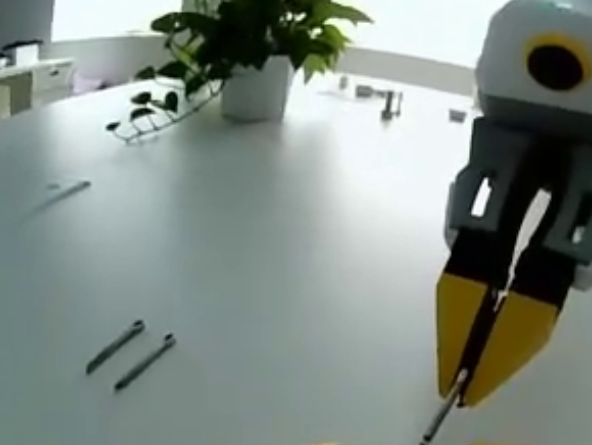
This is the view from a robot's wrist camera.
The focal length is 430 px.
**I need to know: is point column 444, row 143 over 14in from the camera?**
yep

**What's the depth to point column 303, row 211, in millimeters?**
439mm

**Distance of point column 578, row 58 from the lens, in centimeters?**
12.8cm

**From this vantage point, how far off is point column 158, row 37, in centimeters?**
294.9cm

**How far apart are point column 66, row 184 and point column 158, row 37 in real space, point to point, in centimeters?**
292.2cm

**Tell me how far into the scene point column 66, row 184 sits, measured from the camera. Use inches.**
18.8in

